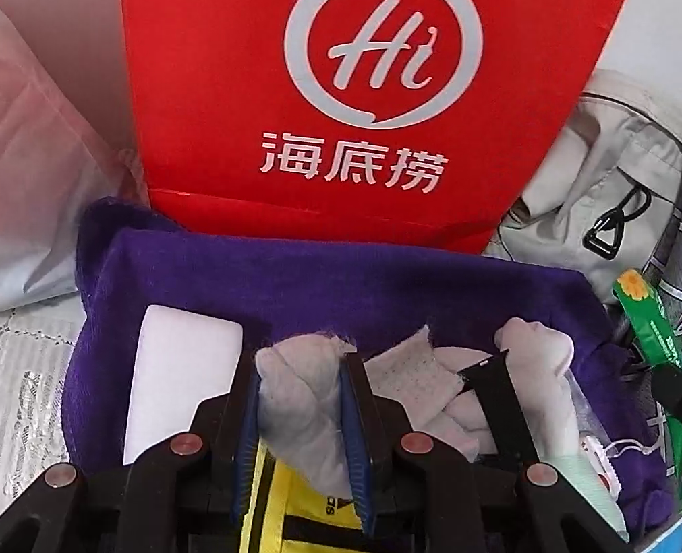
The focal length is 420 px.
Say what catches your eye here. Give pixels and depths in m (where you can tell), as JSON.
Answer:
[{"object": "green snack packet", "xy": [657, 331]}, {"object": "pale grey sock", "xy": [299, 399], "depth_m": 0.110}, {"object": "red paper bag", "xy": [340, 15], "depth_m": 0.141}]

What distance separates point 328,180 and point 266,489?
0.154 m

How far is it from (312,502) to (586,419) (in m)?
0.199

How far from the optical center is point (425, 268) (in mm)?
262

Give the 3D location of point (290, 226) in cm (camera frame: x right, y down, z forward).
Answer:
(-3.0, -3.0, 24.4)

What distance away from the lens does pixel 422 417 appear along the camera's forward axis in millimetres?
125

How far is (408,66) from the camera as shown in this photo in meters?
0.163

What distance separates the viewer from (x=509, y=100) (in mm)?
180

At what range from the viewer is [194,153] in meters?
0.197

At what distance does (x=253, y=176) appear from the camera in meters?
0.213

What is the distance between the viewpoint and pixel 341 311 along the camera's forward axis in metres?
0.255

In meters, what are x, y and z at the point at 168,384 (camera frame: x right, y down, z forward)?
(-0.075, 0.048, 0.167)

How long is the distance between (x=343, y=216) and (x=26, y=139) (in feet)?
0.584

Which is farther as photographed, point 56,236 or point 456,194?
point 456,194

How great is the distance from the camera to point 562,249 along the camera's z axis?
0.284 m

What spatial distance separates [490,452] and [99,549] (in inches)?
8.27

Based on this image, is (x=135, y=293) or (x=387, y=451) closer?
(x=387, y=451)
